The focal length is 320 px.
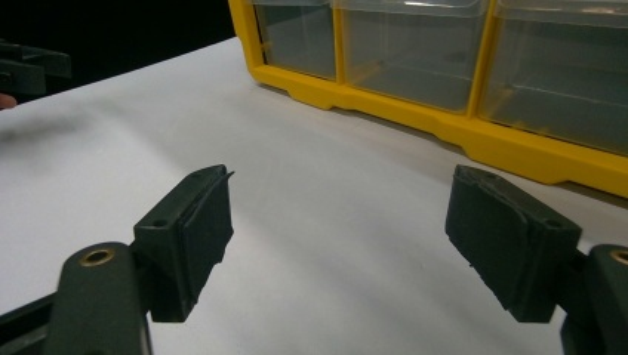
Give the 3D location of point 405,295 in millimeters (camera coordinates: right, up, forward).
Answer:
(44, -57, 154)

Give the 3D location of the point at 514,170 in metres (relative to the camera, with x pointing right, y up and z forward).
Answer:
(0.132, 0.004, 0.210)

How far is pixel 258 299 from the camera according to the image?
0.527ft

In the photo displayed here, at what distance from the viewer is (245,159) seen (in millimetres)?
264

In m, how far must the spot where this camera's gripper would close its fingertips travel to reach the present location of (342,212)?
0.092

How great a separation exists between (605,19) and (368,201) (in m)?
0.148

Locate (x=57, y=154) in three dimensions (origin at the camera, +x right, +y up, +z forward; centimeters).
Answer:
(-24.2, 2.1, 30.1)

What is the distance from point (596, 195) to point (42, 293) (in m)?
0.321

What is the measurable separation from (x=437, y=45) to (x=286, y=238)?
16.4 cm

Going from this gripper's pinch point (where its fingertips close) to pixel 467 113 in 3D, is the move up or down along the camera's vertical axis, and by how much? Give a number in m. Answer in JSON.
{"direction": "up", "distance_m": 0.051}

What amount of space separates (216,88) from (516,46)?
31.9 cm

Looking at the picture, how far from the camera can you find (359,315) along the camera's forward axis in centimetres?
14.9

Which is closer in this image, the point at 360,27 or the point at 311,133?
the point at 360,27

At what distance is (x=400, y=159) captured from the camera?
24.2cm

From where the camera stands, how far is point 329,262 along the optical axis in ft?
0.571

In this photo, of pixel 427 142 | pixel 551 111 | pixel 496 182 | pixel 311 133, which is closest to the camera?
pixel 496 182

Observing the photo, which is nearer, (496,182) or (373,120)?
(496,182)

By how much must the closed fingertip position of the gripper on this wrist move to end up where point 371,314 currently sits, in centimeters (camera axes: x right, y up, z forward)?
(1.8, -5.7, 3.6)

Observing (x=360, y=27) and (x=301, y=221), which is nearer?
(x=301, y=221)

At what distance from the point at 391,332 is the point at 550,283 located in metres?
0.086

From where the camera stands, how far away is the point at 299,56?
32.3 cm

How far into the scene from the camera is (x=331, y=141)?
0.889 feet

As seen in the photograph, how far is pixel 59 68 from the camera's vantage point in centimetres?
32.7

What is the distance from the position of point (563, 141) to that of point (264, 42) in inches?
11.46

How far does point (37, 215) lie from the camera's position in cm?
23.0

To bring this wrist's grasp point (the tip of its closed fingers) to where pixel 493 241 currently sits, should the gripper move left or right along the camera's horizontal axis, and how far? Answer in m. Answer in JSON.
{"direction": "right", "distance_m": 0.037}

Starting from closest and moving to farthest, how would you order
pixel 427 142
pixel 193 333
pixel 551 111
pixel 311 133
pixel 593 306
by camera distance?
pixel 593 306, pixel 193 333, pixel 551 111, pixel 427 142, pixel 311 133
